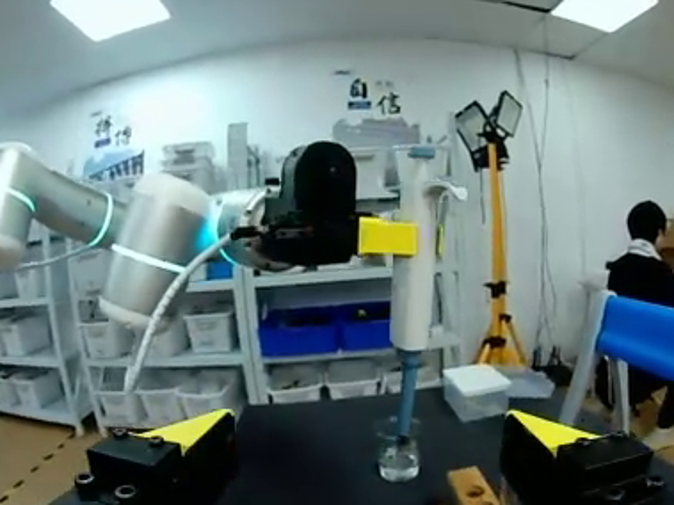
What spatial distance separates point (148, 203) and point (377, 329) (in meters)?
1.622

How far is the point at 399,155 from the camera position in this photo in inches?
78.52

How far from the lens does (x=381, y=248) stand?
9.81 inches

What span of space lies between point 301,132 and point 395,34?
103.5 centimetres

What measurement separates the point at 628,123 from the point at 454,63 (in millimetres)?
1742

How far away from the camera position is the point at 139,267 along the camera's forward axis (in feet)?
1.233

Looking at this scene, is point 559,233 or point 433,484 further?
point 559,233

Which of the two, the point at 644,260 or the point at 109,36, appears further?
the point at 109,36

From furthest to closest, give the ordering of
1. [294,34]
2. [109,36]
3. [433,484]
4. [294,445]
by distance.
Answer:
[294,34]
[109,36]
[294,445]
[433,484]

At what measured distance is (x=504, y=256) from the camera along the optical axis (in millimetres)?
1931

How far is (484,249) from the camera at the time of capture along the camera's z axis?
2447 millimetres

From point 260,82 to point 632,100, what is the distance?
3.251 metres

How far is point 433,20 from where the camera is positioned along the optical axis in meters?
2.217

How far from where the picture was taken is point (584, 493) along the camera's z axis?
1.88 inches

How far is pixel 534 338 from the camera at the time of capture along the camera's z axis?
97.51 inches

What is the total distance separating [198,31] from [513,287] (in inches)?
113.09

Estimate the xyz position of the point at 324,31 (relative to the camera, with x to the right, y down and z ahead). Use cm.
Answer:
(-12.3, -159.7, 237.0)

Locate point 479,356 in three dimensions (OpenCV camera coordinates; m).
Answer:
(0.818, 0.596, 1.999)

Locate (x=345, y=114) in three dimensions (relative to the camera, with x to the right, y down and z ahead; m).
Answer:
(0.047, -0.949, 2.464)

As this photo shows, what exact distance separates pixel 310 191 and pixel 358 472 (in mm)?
430

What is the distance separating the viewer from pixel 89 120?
2453 mm

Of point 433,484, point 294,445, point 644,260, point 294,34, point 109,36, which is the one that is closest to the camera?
point 433,484
